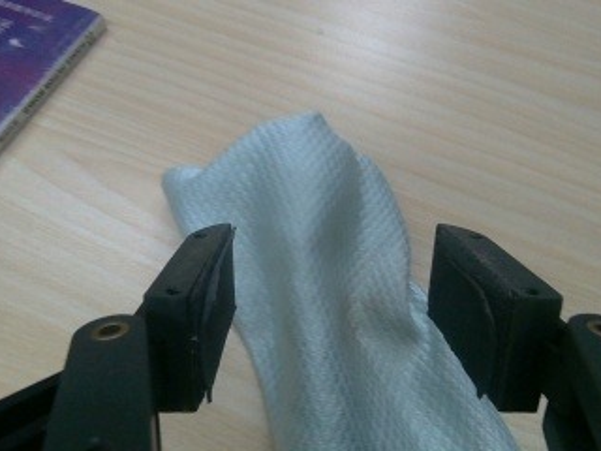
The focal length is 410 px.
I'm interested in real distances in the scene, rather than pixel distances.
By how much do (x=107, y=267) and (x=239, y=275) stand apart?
0.050 metres

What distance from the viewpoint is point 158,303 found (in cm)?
6.8

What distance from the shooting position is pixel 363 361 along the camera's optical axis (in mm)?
139

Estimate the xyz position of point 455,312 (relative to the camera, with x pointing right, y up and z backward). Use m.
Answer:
(0.032, -0.018, -0.086)

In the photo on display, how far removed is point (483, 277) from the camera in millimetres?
76

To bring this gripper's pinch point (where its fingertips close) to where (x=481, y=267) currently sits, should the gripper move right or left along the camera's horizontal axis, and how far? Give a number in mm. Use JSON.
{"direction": "right", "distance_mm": 27}

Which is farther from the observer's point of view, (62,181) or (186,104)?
(186,104)

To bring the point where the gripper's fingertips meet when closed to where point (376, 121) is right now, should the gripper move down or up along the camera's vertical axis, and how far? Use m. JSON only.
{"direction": "up", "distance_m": 0.056}

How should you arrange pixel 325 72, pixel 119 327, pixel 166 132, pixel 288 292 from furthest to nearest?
pixel 325 72 > pixel 166 132 > pixel 288 292 > pixel 119 327

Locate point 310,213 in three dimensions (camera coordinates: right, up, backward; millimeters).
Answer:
(4, 4, -144)

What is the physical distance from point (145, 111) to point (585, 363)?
7.26 inches

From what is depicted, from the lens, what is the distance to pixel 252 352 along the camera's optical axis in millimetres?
144

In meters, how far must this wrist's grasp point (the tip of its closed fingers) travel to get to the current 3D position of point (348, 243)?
0.042

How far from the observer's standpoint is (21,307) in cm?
14.5

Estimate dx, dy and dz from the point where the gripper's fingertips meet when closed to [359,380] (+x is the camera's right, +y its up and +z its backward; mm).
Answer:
(12, -45, -23)

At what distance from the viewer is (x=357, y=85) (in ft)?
0.661

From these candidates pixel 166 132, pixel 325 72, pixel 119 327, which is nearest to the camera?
pixel 119 327

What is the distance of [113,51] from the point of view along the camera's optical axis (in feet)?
0.661

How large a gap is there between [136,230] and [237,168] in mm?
48

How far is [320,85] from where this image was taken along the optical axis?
200mm

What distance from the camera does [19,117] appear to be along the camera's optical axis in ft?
0.578

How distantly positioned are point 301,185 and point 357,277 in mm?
40

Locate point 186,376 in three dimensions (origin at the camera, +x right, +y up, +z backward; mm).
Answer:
(-20, -26, -70)

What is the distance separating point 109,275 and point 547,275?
0.171 meters

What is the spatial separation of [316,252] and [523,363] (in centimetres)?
8.1

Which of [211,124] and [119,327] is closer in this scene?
[119,327]

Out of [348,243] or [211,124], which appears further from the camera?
[211,124]
